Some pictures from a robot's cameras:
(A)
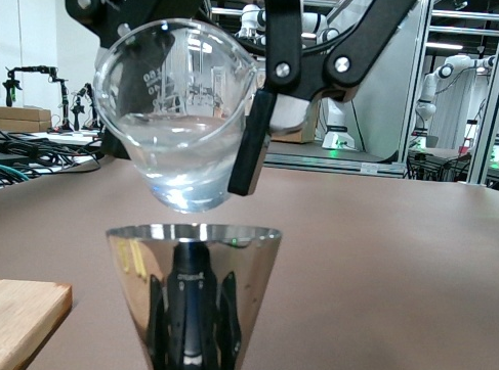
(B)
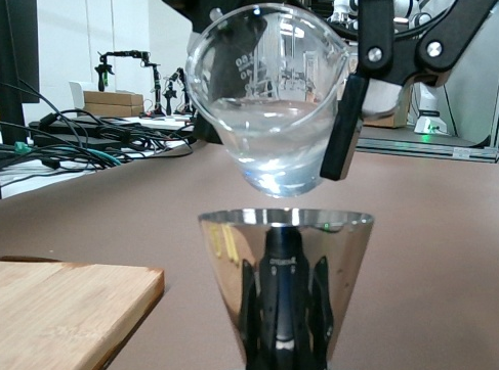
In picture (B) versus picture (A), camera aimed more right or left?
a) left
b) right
a

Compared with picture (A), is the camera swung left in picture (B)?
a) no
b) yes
b

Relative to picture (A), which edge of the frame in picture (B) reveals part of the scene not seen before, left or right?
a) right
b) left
b

